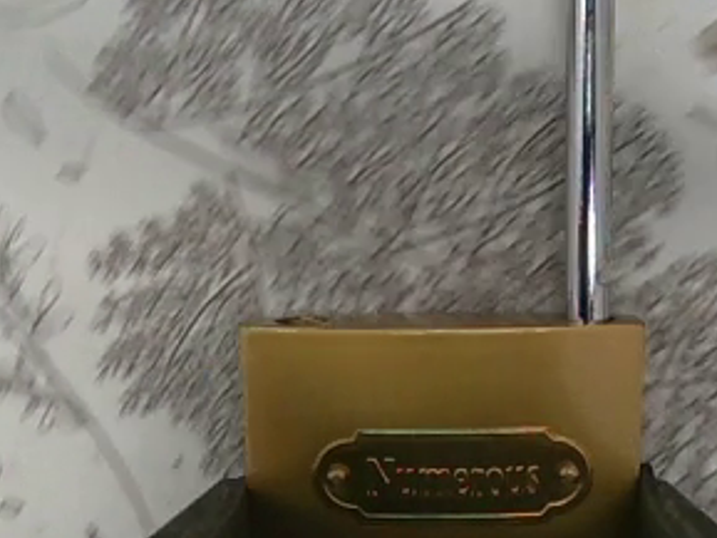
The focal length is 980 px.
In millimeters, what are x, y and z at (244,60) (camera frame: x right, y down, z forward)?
(-17, -31, 154)

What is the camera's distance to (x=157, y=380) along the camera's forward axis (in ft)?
0.54

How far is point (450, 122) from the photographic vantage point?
148 millimetres

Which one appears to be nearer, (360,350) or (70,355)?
(360,350)

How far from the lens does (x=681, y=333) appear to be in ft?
0.47

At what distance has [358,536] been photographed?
5.43 inches

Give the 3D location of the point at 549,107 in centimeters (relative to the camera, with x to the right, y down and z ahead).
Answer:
(2.8, -2.3, 14.4)

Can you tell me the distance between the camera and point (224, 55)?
155 millimetres

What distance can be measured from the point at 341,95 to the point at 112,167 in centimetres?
3.9

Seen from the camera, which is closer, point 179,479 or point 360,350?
point 360,350

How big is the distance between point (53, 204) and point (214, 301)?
31 mm

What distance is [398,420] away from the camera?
13.6 centimetres

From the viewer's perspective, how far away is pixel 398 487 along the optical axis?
0.14m

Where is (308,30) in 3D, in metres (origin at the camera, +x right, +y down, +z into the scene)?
(-0.007, -0.035, 0.151)

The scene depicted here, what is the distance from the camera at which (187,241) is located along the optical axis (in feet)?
0.52

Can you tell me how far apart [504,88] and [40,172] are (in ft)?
0.25

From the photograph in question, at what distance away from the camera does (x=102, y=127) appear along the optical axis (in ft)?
0.53

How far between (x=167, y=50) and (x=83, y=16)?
15 millimetres

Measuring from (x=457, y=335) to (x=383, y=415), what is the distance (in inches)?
0.60
